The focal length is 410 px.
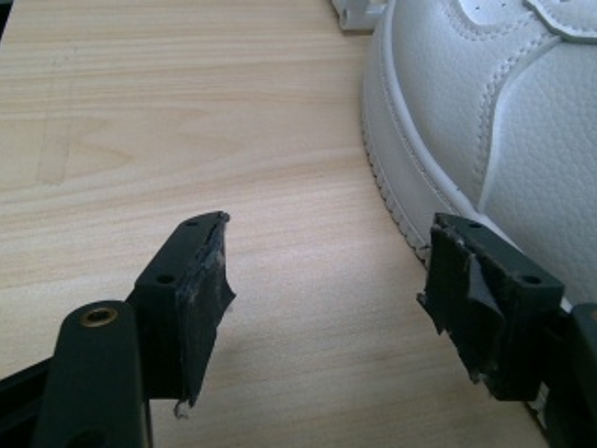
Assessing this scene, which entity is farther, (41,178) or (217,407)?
(41,178)

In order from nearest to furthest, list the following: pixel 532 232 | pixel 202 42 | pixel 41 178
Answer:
pixel 532 232
pixel 41 178
pixel 202 42

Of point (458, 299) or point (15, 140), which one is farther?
point (15, 140)

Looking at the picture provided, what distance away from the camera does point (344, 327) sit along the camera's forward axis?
0.396 ft

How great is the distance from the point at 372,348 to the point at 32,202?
12.2cm

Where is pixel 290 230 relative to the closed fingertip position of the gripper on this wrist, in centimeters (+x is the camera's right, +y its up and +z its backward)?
(-1.1, 0.5, -2.5)

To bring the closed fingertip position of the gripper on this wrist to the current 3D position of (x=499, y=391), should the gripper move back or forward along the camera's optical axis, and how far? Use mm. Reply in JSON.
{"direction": "back", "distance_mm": 40}

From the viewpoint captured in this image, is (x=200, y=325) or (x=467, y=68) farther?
(x=467, y=68)

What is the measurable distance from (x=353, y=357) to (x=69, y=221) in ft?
0.335

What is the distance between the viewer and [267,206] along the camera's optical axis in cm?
14.4

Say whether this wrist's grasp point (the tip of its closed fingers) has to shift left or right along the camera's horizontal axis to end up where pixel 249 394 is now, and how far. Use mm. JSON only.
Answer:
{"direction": "left", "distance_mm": 22}

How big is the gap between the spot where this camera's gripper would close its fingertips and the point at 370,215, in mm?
38

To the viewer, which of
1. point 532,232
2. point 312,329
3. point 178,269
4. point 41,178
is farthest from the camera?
point 41,178

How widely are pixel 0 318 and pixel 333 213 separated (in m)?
0.107

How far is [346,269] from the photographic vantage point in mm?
132

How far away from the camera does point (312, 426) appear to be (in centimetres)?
10.5

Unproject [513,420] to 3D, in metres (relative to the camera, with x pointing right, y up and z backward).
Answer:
(0.058, -0.053, -0.109)

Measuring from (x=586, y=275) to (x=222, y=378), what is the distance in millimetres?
91

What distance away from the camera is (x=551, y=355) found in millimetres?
67

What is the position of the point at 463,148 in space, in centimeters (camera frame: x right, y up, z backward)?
(4.6, 2.1, -11.3)

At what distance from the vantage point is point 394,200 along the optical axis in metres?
0.142

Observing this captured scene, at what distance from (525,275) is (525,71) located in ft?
0.200

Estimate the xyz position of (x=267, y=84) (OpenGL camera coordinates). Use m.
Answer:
(-0.014, 0.063, -0.183)

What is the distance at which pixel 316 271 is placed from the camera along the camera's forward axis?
0.131 meters

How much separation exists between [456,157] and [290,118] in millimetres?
78

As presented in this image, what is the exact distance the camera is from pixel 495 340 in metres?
0.072

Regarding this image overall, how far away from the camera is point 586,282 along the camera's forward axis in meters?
0.088
